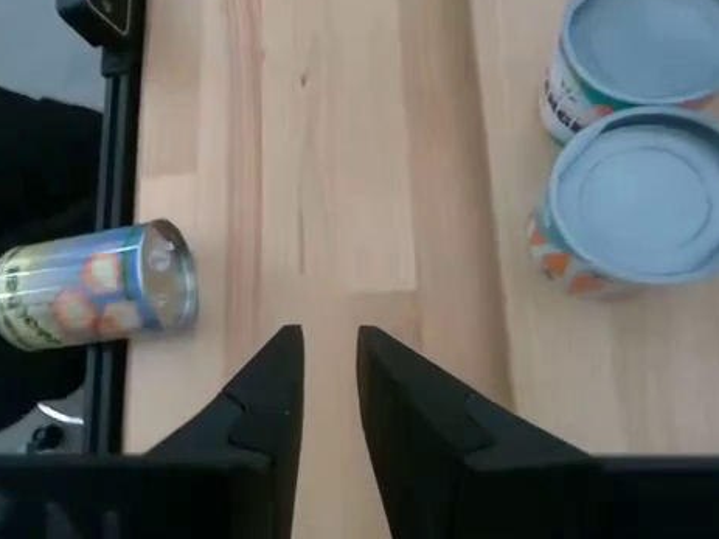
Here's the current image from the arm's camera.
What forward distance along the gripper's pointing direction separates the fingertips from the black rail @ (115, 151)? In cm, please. 27.4 centimeters
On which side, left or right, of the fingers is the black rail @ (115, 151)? Left
